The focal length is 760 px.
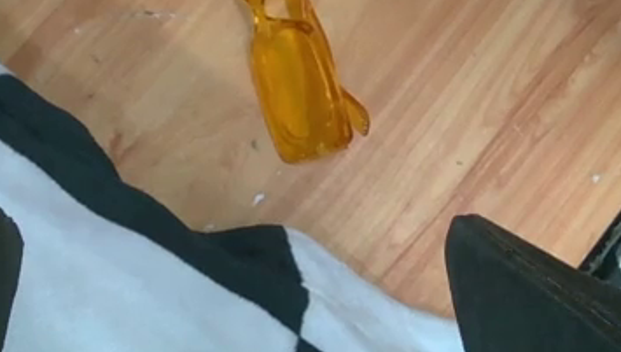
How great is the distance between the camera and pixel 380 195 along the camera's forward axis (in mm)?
368

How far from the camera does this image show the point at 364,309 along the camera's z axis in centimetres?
31.5

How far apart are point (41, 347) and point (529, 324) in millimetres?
136

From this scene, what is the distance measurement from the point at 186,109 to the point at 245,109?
0.029 meters

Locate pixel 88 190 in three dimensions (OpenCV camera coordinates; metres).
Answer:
(-0.077, 0.005, 0.254)

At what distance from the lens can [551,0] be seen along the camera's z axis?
1.273 feet

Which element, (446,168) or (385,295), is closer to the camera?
(385,295)

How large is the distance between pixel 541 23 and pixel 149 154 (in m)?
0.205

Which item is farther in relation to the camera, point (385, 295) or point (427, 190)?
point (427, 190)

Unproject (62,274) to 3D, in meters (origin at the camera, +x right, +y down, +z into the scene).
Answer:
(-0.072, 0.028, 0.214)

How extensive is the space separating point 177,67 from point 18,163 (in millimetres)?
137

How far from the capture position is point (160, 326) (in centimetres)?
22.4

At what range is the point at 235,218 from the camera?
0.358m

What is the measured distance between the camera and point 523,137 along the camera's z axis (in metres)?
0.380

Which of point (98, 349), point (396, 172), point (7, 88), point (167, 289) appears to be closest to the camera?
point (98, 349)

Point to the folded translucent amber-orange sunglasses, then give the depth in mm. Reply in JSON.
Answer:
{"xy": [286, 16], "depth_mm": 352}

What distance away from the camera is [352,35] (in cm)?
37.3

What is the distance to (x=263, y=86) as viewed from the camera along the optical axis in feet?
1.176
